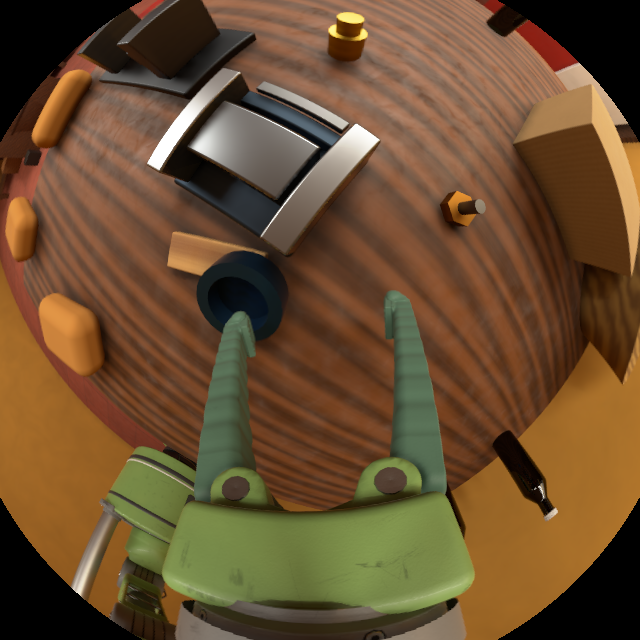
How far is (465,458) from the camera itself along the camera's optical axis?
45.5 cm

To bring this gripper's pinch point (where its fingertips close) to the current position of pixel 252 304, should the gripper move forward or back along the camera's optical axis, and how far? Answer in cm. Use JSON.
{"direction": "forward", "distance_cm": 3.3}

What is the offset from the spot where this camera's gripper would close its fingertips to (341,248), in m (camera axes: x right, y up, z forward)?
(0.030, 0.087, 0.031)

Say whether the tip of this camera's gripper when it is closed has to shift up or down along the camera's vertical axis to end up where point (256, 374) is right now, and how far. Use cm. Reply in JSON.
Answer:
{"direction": "down", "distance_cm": 8.7}

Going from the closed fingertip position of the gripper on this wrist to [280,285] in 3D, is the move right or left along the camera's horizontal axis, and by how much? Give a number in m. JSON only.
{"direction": "left", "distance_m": 0.040}

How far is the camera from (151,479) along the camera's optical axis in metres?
0.37

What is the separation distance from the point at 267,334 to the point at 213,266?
0.10m

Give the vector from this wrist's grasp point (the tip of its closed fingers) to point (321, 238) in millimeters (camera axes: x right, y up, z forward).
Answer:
(5, 99, 26)

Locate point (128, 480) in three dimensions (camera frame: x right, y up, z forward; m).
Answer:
(-0.541, -0.454, 0.330)

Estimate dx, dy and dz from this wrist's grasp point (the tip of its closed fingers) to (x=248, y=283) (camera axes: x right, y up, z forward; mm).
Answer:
(-81, 41, 14)

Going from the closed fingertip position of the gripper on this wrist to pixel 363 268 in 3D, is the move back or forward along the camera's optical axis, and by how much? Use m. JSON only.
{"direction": "forward", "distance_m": 0.040}

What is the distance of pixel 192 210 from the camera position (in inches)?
9.40

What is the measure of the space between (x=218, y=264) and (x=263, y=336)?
0.10 m

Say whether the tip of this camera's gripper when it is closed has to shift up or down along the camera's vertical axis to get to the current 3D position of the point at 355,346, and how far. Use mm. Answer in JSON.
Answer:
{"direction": "down", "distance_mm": 40}

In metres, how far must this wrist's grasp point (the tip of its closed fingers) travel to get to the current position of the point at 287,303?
0.05

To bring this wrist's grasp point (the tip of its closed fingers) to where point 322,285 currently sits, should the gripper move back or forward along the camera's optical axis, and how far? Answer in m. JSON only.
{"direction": "forward", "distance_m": 0.047}

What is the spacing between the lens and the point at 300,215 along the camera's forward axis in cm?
16.8

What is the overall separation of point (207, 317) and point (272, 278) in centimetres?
10.3

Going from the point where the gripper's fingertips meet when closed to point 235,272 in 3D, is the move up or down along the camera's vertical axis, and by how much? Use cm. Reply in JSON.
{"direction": "up", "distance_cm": 4.7}

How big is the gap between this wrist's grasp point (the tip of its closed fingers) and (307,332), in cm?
7.3
